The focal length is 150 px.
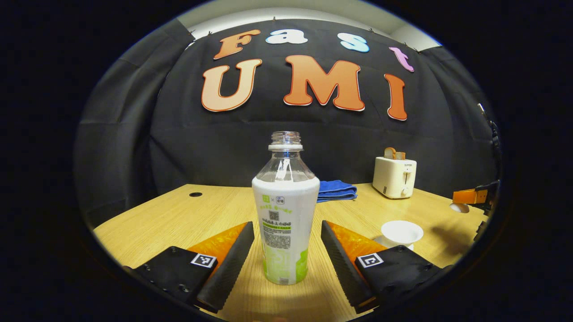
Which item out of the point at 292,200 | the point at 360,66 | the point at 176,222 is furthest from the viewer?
the point at 360,66

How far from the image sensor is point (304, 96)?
1.773ft

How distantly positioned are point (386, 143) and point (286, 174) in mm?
653

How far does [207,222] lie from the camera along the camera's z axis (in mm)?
285

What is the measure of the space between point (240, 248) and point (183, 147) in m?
0.656

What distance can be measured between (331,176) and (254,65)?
688 mm

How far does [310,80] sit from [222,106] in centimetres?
40.8

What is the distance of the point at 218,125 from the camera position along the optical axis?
54.1cm

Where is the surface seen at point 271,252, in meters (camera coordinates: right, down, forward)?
(-0.016, 0.102, 0.117)

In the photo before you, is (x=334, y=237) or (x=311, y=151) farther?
(x=311, y=151)

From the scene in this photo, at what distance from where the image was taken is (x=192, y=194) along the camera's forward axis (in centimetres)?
45.6

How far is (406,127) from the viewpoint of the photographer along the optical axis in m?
0.489

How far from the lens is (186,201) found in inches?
15.26

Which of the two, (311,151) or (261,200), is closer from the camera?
(261,200)

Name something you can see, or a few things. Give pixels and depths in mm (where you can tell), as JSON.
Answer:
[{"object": "table", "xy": [179, 215], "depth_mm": 288}, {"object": "uncapped water bottle", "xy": [285, 215]}]

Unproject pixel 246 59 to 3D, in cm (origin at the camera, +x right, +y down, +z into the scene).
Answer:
(-20.1, -58.9, 51.2)

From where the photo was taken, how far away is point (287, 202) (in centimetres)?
10.3

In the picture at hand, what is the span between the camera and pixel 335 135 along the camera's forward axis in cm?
57.4
